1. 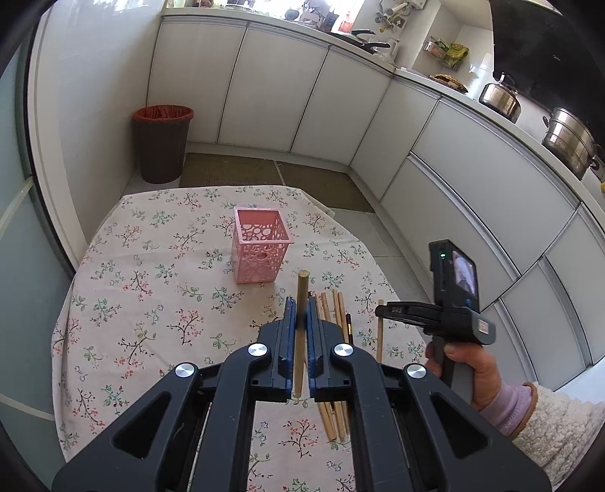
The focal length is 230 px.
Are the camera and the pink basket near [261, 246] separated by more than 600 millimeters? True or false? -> false
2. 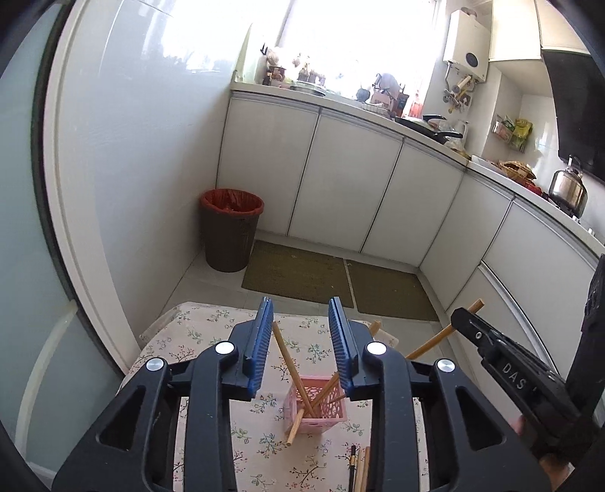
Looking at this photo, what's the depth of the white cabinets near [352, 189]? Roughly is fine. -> approx. 1058 millimeters
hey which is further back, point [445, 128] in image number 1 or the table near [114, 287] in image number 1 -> point [445, 128] in image number 1
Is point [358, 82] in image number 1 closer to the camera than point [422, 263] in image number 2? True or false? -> true
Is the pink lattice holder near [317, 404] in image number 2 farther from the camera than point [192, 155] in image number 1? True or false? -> false
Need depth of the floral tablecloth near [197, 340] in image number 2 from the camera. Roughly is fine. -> approx. 405 millimeters
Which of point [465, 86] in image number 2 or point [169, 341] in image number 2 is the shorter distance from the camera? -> point [169, 341] in image number 2
